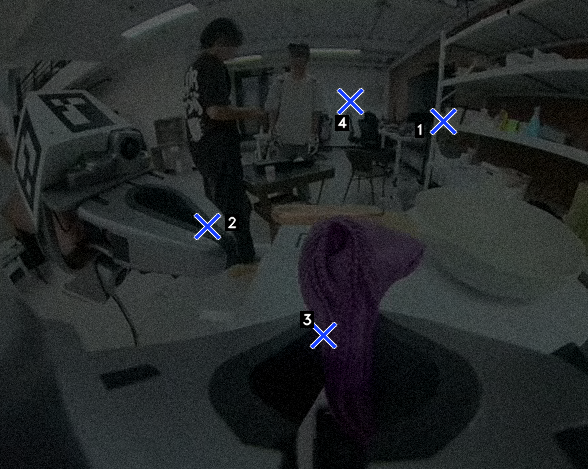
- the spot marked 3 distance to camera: 0.09 m
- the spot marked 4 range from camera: 4.65 m
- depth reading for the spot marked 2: 0.14 m
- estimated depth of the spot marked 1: 1.44 m
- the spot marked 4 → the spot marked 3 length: 6.00 m
